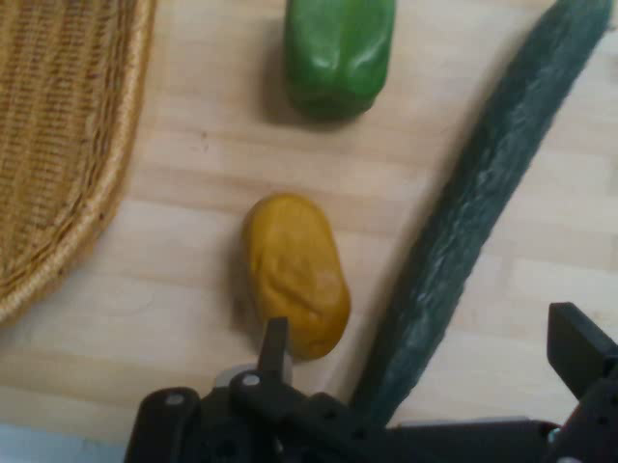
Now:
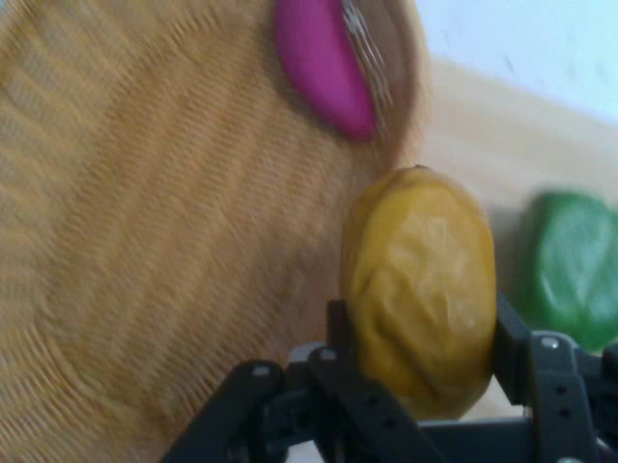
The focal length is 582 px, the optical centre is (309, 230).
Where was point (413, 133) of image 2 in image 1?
out of view
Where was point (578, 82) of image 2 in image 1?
out of view
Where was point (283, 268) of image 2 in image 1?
[75, 118]
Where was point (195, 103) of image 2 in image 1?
out of view
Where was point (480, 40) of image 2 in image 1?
out of view
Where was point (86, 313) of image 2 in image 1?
out of view
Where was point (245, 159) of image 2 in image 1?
[11, 23]
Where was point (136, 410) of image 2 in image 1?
out of view
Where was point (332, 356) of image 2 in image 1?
on the gripper
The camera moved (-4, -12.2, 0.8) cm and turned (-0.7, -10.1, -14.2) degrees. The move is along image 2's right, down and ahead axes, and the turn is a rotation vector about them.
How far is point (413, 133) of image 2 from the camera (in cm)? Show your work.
Match in image 1: out of view, so can't triangulate
Estimated depth ≈ 31.0 cm
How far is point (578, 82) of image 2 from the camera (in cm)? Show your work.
Match in image 1: out of view, so can't triangulate
Estimated depth ≈ 37.0 cm
